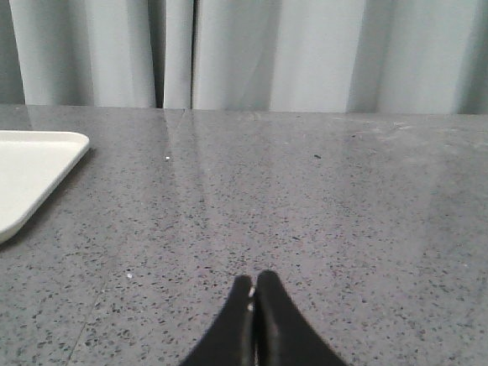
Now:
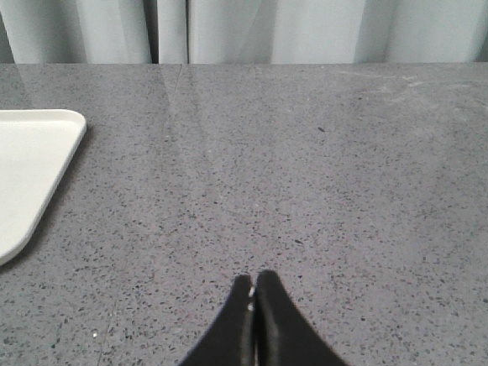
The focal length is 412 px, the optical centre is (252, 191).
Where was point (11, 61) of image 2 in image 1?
[22, 103]
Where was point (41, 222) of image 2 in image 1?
[35, 217]
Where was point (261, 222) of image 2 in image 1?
[258, 222]
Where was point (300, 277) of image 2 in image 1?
[298, 266]
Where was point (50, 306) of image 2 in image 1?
[35, 284]
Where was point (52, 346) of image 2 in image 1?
[33, 316]
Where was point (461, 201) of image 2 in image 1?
[458, 211]
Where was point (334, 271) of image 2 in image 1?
[333, 262]
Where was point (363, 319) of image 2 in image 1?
[364, 301]
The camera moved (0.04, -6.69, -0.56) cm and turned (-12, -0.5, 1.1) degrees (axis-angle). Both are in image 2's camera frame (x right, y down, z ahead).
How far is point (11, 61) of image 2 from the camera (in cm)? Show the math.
Same point in image 1: (22, 103)
Lens distortion: small
With the camera's turn undone = (22, 103) rotated by (12, 0.5, -1.1) degrees = (8, 13)
Disparity in y = 13 − 61 = -48 px
Pixels from centre = 13 − 191 = -178 px
Depth = (focal length × move down − pixels from centre × move ahead) ÷ disparity = (412 × (-6.69) − (-178) × (-0.56)) ÷ (-48) = (-2756.28 − 99.68) ÷ (-48) = -2855.96 ÷ (-48) = 59.5 cm
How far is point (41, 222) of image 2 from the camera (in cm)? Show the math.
Same point in image 1: (35, 217)
Lens distortion: small
With the camera's turn undone = (35, 217) rotated by (12, 0.5, -1.1) degrees = (38, 134)
Disparity in y = 134 − 222 = -88 px
Pixels from centre = 134 − 191 = -57 px
Depth = (focal length × move down − pixels from centre × move ahead) ÷ disparity = (412 × (-6.69) − (-57) × (-0.56)) ÷ (-88) = (-2756.28 − 31.92) ÷ (-88) = -2788.2 ÷ (-88) = 31.7 cm
